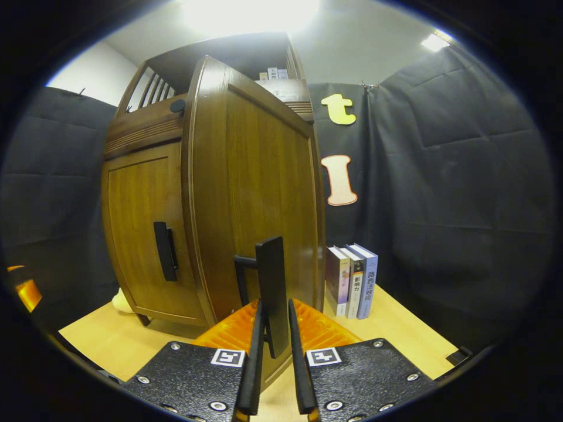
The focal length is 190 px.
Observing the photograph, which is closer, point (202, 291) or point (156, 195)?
point (202, 291)

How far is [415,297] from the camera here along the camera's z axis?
0.59m

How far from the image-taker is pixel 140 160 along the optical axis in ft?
0.99

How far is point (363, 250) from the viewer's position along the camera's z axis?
0.52m

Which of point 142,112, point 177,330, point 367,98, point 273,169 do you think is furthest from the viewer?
point 367,98

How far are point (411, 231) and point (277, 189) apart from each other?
2.340 feet

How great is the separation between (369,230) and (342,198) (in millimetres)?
262

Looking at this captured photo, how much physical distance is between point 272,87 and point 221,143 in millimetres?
286

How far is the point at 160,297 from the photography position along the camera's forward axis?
32.6 cm

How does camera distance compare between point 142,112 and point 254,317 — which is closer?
point 254,317

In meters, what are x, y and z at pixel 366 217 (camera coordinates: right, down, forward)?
(0.482, 0.037, 0.994)

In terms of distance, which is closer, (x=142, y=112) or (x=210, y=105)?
(x=210, y=105)

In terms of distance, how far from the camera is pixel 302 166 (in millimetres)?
311

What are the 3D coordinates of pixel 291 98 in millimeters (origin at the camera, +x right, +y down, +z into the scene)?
(22, -262, 321)

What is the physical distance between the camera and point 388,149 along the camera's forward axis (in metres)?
0.80

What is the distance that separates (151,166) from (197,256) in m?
0.30

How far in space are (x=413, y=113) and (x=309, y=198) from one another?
790 mm

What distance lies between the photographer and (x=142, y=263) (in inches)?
12.50

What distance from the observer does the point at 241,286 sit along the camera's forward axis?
0.516 ft

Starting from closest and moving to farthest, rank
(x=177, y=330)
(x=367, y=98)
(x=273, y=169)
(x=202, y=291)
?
(x=202, y=291) < (x=273, y=169) < (x=177, y=330) < (x=367, y=98)

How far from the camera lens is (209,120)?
13.9 cm

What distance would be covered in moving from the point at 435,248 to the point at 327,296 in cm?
47.5

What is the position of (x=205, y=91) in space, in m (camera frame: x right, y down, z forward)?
(-0.067, -0.124, 0.128)
